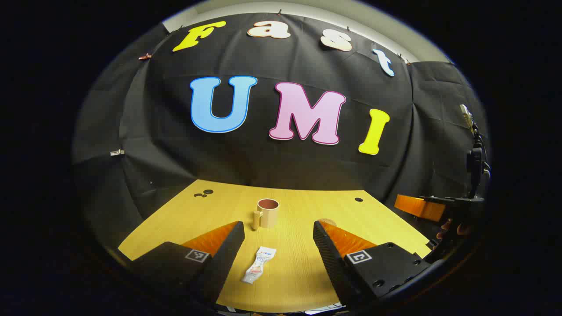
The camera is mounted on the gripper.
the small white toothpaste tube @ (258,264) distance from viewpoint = 26.3 cm
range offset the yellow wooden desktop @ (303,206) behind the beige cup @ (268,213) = 18.9 cm
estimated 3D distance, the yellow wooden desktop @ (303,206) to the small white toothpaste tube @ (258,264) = 38.6 cm
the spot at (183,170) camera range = 67.1 cm
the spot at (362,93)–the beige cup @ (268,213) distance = 77.1 cm
